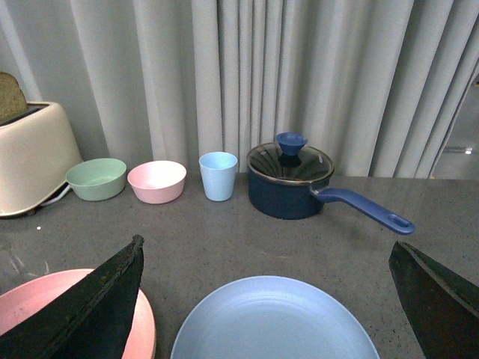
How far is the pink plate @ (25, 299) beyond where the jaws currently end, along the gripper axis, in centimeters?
17 cm.
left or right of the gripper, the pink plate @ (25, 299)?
Left.
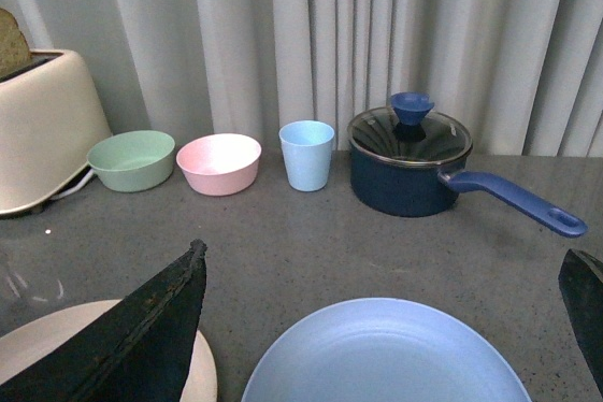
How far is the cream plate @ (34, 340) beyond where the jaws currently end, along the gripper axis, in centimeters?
16 cm.
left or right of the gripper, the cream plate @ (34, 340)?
Left.
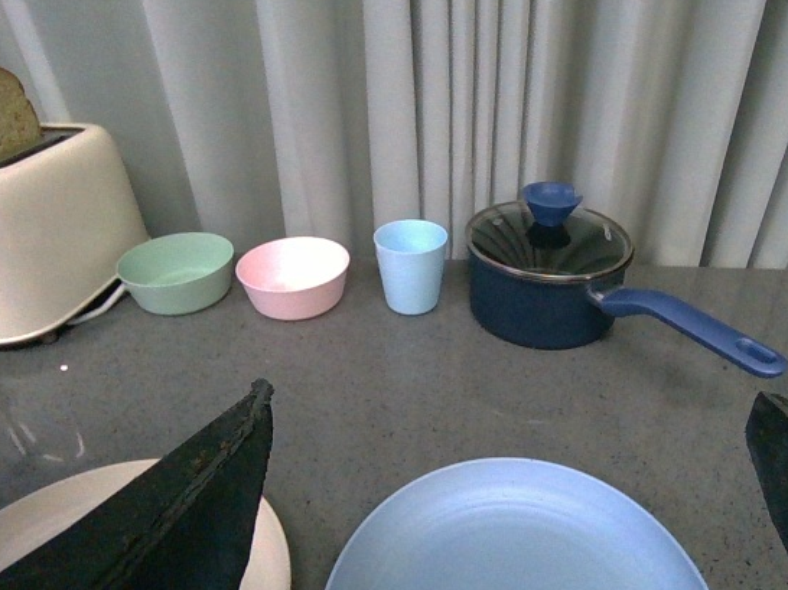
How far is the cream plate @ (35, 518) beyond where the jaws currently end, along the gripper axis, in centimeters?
16 cm.
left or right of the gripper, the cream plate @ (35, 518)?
Left.
